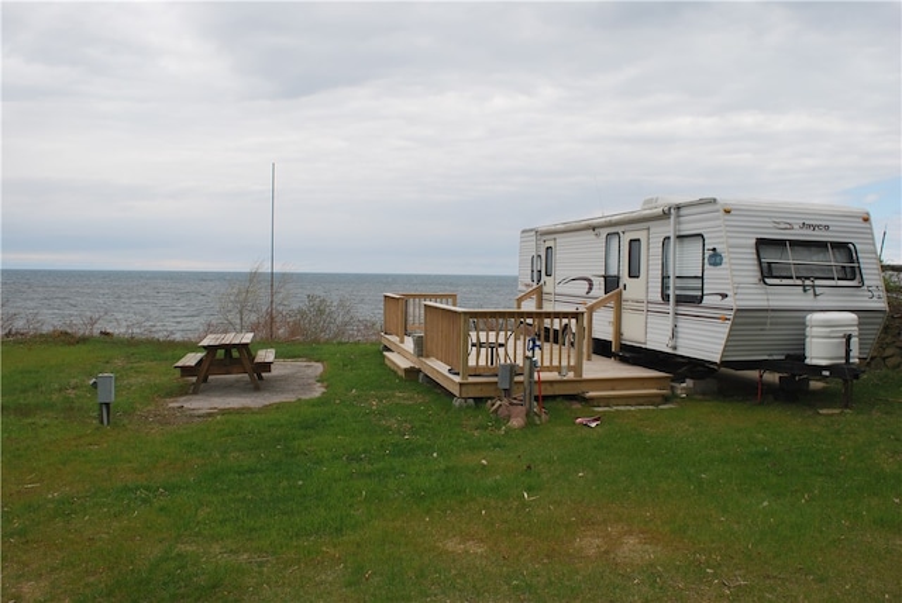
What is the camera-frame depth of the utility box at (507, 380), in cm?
800.8
